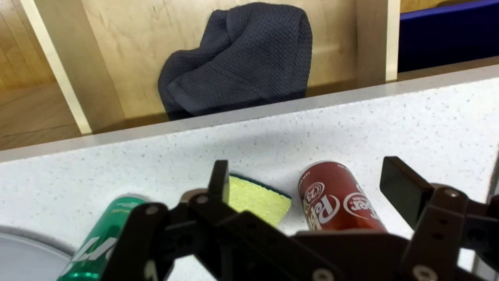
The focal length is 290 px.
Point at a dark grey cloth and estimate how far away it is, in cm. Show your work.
Position in the image: (245, 70)
Opposite edges: (161, 70), (311, 44)
Apparent span = √((311 - 161)² + (70 - 44)²) = 152 px
Physical span ≈ 19.8 cm
Depth = focal length · physical span / apparent span = 290 · 19.8 / 152 = 37.8 cm
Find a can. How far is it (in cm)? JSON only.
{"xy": [338, 210], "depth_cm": 23.4}
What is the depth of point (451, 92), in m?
0.264
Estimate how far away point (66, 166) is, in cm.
27.7
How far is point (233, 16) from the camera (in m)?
0.344
